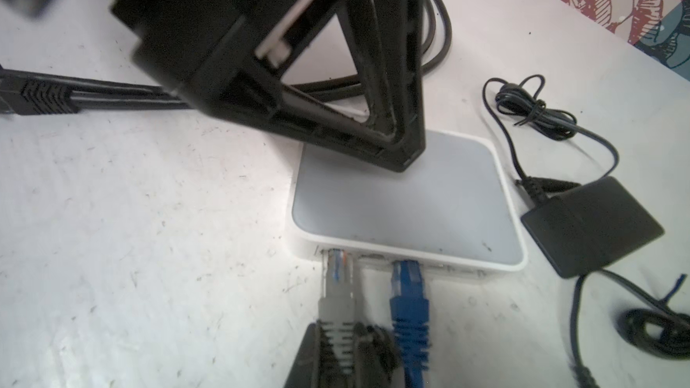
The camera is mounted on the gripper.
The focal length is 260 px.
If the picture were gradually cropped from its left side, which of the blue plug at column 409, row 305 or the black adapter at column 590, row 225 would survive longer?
the black adapter
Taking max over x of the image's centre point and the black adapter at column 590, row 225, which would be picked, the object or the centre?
the object
